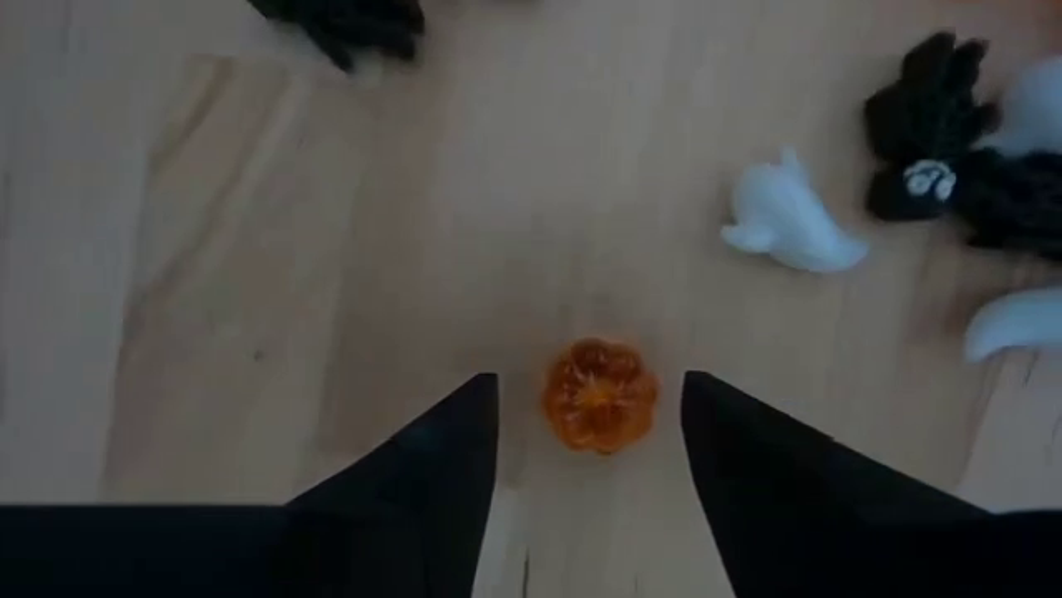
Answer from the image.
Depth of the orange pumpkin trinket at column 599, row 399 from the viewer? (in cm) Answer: 10.8 centimeters
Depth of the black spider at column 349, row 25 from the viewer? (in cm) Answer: 10.3 centimeters
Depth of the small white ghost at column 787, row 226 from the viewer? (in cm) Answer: 10.4 centimeters
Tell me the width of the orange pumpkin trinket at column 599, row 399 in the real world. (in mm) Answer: 22 millimeters
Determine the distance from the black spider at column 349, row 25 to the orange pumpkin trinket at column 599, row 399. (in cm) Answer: 8.7 centimeters
